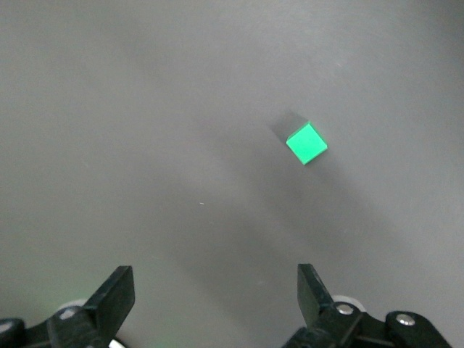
<question>Along the tool's pointing axis, how far past the tip is the green cube?
(a) 18.1 cm
(b) 25.6 cm</question>
<answer>a</answer>
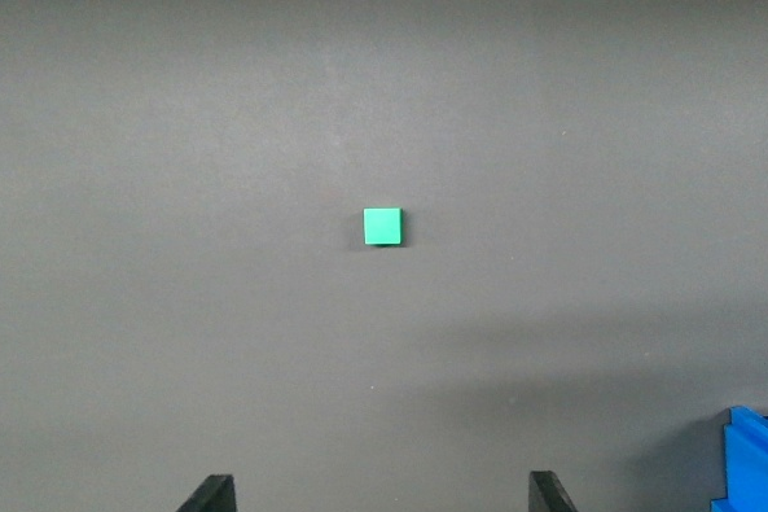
<question>Along the tool's pointing axis, how far past the tip is the green cube?
(a) 8.1 cm
(b) 21.9 cm
(c) 13.3 cm
(d) 35.8 cm</question>
<answer>d</answer>
